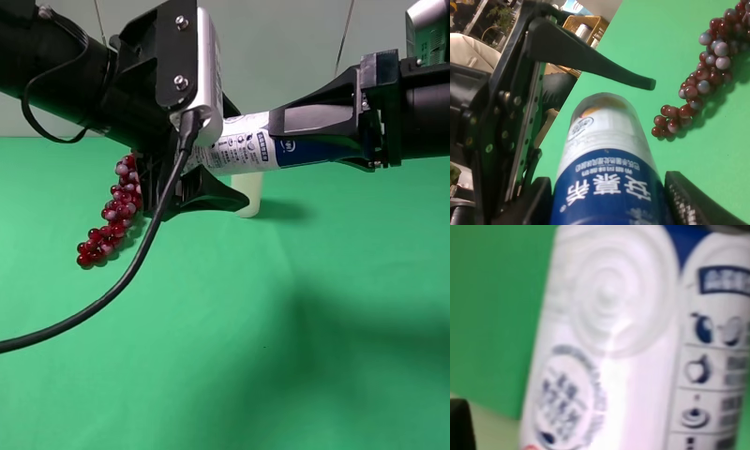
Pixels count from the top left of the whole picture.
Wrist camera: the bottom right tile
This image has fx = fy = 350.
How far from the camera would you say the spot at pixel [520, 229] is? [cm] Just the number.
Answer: 34.8
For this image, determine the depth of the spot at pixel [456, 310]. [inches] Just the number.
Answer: 14.4
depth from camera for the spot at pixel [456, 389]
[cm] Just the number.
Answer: 33.3
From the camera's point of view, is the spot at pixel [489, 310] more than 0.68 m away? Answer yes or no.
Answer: no
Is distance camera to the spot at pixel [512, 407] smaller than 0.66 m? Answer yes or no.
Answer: yes
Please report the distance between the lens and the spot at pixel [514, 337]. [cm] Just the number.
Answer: 31.7
